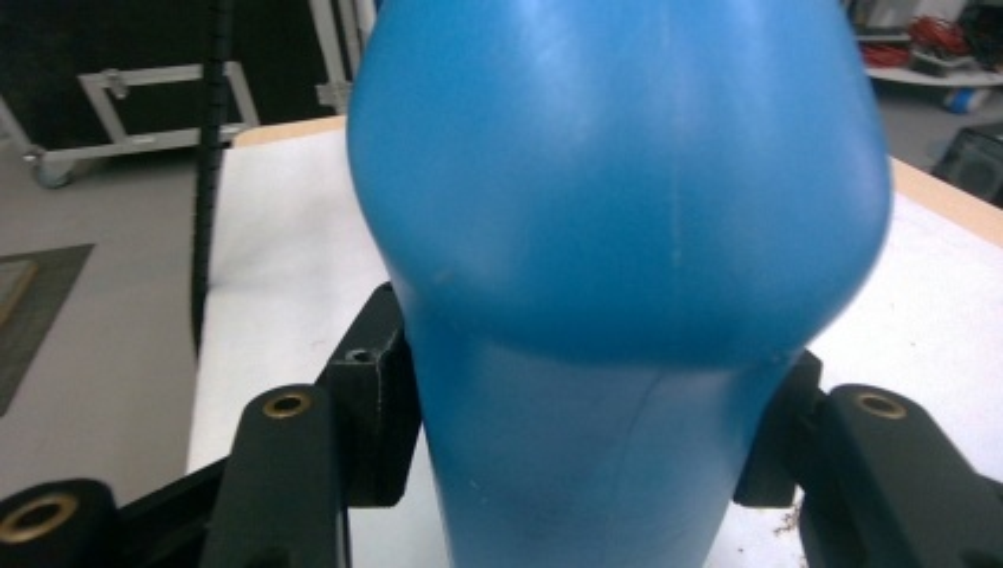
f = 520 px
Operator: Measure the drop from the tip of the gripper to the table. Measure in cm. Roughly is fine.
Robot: Approx. 13 cm.
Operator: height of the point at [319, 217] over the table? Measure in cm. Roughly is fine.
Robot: Approx. 0 cm.
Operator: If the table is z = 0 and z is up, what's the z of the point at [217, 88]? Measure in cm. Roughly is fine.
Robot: Approx. 11 cm.
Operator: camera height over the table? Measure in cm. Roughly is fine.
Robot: Approx. 21 cm.
